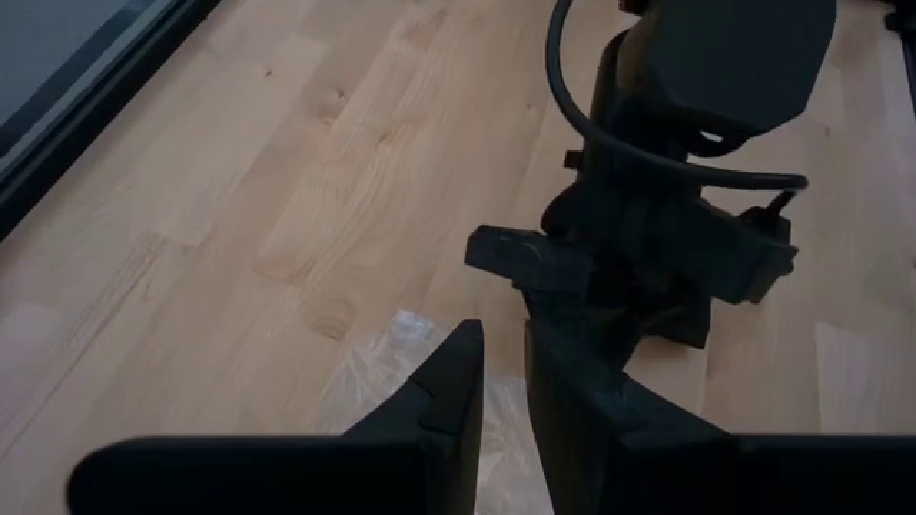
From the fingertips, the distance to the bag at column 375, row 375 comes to 22.8 centimeters.
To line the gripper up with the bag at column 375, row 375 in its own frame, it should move 7.0 centimeters to the left and 12.7 centimeters down.
